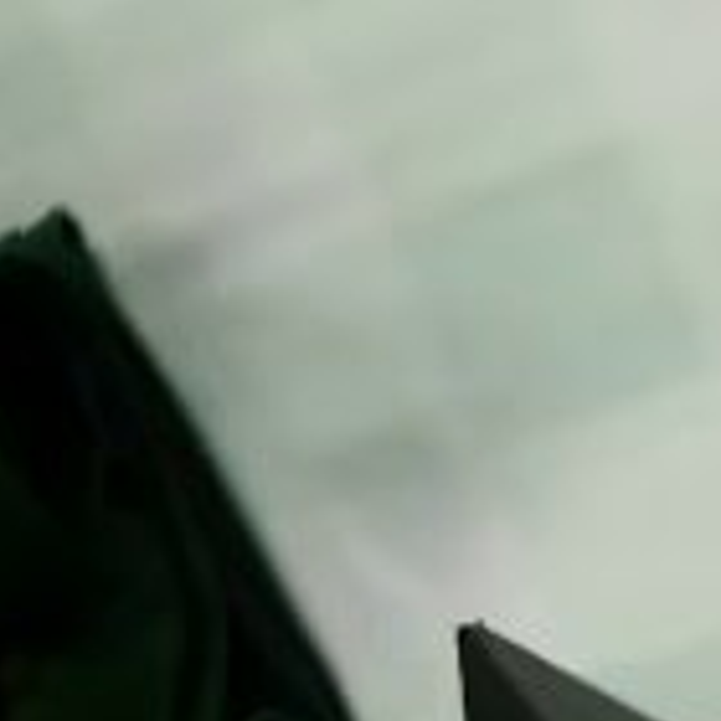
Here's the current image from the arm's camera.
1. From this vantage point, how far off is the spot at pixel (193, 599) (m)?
Maybe 0.202 m.
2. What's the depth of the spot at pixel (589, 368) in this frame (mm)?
It's 187 mm away.
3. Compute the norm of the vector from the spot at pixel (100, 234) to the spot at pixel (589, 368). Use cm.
About 8.8 cm.
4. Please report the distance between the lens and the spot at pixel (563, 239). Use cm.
18.6 cm.
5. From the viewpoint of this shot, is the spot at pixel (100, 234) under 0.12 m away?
no
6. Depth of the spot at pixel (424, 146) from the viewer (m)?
It's roughly 0.191 m from the lens.
